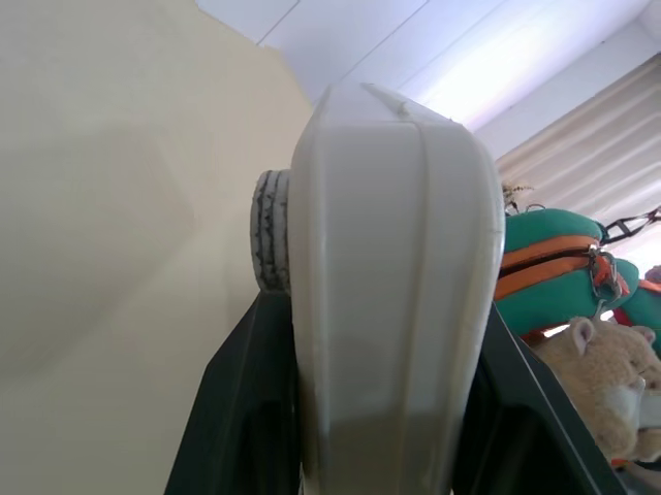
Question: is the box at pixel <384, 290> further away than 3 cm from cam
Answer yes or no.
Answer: yes

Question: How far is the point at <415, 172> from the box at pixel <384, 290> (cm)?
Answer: 1.8 cm

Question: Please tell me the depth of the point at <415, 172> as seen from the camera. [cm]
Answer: 5.9 cm

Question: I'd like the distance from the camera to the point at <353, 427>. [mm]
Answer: 60 mm

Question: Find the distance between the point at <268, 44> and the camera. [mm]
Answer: 670 mm

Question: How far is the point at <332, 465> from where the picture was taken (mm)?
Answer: 63 mm

